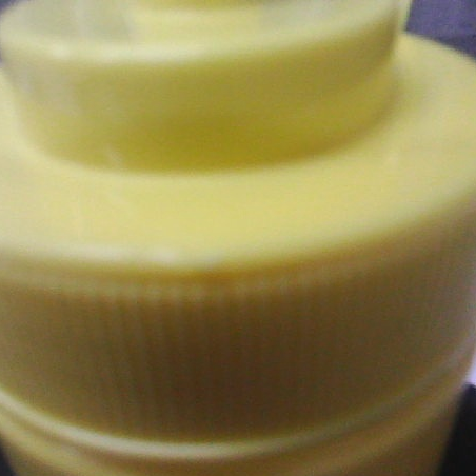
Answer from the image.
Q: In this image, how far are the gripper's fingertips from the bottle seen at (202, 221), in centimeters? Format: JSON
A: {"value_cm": 3.7}
